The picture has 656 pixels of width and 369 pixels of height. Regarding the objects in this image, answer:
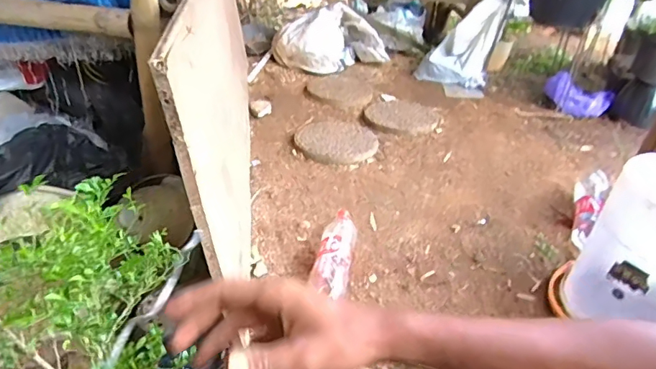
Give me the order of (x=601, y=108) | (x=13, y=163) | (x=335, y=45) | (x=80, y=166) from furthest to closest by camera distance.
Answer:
(x=335, y=45) → (x=601, y=108) → (x=80, y=166) → (x=13, y=163)

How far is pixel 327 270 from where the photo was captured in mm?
1153

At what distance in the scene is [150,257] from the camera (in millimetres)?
588

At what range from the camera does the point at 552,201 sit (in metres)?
1.506

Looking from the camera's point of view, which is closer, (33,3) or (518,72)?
(33,3)

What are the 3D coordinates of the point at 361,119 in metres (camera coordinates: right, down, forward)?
(0.137, -0.263, 1.964)

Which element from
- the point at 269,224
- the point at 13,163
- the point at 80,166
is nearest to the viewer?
the point at 13,163

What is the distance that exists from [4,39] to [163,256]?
3.151 feet

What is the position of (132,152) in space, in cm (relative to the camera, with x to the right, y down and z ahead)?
(-58.0, -9.5, 142.8)

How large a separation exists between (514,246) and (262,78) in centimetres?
151.4

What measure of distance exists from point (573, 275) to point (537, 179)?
23.85 inches

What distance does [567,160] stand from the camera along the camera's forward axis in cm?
181.3

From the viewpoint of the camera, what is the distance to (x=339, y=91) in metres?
2.163

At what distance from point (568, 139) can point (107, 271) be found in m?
1.854

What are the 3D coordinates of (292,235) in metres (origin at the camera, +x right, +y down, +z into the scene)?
(-0.097, 0.138, 1.310)

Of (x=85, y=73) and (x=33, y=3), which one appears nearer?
(x=33, y=3)

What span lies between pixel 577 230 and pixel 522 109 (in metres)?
1.054

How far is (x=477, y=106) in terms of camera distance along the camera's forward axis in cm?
217.2

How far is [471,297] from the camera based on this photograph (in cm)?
116.9

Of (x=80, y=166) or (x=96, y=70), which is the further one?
(x=96, y=70)

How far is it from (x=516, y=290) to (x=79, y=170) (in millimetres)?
1063

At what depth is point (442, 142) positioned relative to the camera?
1.852 m

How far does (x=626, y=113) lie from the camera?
2.036m
